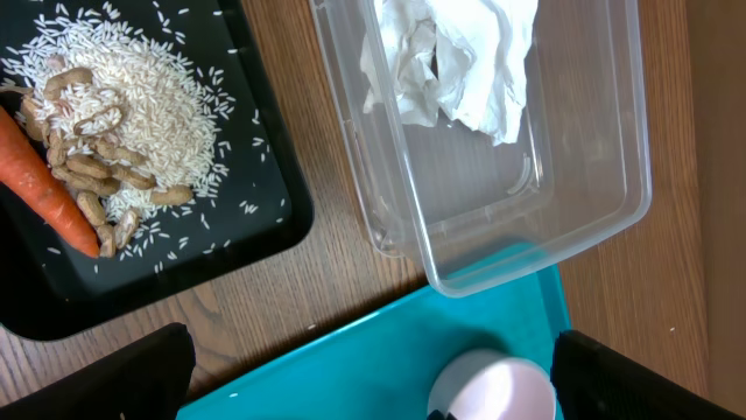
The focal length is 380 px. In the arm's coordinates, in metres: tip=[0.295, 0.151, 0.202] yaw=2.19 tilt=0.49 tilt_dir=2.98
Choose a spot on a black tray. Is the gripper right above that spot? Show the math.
Black tray: at (61, 298)
Where the gripper would land: (277, 223)
Error right in the image ≈ -0.141 m
Error up in the image ≈ -0.044 m
Image right, in the arm's axes = (cos(yaw), sin(yaw)) = (cos(2.19), sin(2.19)) = (-0.580, 0.814)
Image up, in the arm's axes = (-sin(yaw), cos(yaw)) = (-0.814, -0.580)
Move = error right * image right + error up * image up = -0.141 * (-0.580, 0.814) + (-0.044) * (-0.814, -0.580) = (0.118, -0.089) m
Goal = tip + move = (0.295, 0.151) + (0.118, -0.089) = (0.413, 0.062) m
Distance to move = sqrt(0.118^2 + (-0.089)^2) = 0.148 m
Lined up (within 0.02 m)? 0.148 >= 0.02, so no
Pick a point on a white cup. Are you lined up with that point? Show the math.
White cup: at (493, 386)
Where the gripper would land: (277, 223)
Error right in the image ≈ 0.177 m
Error up in the image ≈ -0.145 m
Image right, in the arm's axes = (cos(yaw), sin(yaw)) = (cos(2.19), sin(2.19)) = (-0.580, 0.814)
Image up, in the arm's axes = (-sin(yaw), cos(yaw)) = (-0.814, -0.580)
Move = error right * image right + error up * image up = 0.177 * (-0.580, 0.814) + (-0.145) * (-0.814, -0.580) = (0.015, 0.228) m
Goal = tip + move = (0.295, 0.151) + (0.015, 0.228) = (0.310, 0.379) m
Distance to move = sqrt(0.015^2 + 0.228^2) = 0.228 m
Lined up (within 0.02 m)? 0.228 >= 0.02, so no
